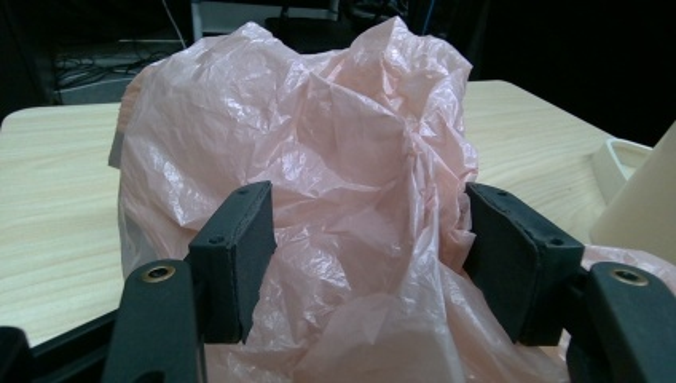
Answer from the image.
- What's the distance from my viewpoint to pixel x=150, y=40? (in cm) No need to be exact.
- 195 centimetres
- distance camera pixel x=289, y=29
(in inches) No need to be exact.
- 57 inches
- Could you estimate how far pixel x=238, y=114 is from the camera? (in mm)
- 144 millimetres
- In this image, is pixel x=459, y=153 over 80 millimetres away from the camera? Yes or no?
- yes
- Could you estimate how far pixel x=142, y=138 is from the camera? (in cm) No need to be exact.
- 14 centimetres
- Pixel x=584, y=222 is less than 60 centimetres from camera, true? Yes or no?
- yes
